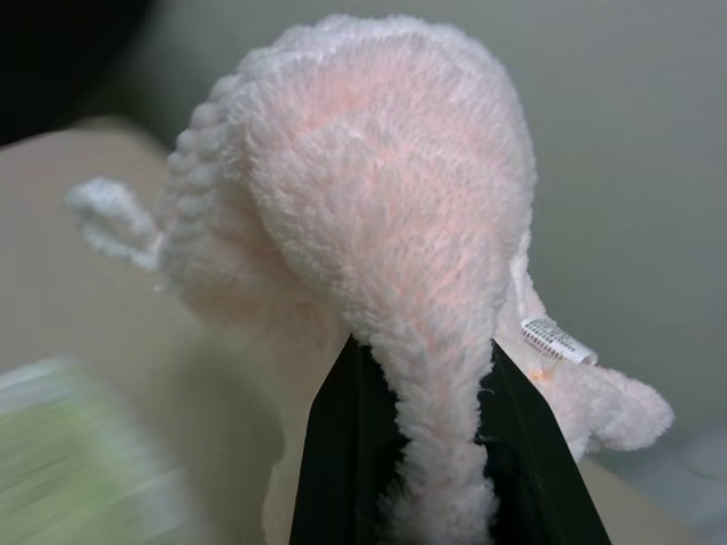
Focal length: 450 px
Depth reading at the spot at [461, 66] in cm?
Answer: 9.4 cm, roughly.
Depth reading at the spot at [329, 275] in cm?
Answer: 7.0 cm, roughly.
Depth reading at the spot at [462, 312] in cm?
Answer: 6.3 cm, roughly.
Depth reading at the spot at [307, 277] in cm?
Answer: 7.5 cm, roughly.
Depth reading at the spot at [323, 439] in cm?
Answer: 6.1 cm, roughly.
